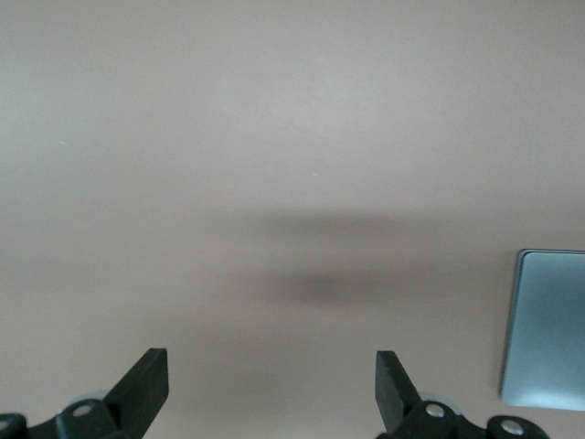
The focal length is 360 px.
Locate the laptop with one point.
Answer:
(548, 330)

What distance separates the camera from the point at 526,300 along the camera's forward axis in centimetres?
43.0

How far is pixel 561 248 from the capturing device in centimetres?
42.0

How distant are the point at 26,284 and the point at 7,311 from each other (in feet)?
0.175

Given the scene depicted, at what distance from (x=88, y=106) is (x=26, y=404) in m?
0.453

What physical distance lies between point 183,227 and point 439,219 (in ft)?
1.050

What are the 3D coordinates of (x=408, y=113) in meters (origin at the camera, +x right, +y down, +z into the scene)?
(0.130, -0.127, 0.408)

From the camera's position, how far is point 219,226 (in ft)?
1.484

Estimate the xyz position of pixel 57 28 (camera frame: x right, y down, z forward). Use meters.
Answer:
(-0.287, -0.235, 0.424)

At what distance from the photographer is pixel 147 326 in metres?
0.488

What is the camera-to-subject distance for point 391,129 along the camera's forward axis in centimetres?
41.2

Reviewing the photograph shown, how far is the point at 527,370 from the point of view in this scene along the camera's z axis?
446mm

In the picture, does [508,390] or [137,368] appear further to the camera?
[508,390]

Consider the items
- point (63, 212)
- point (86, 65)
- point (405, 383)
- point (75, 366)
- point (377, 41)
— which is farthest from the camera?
point (75, 366)

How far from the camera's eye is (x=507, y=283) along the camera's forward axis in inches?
17.06

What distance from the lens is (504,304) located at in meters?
0.438

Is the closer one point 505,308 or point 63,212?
point 505,308

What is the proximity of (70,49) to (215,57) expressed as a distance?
18.0cm
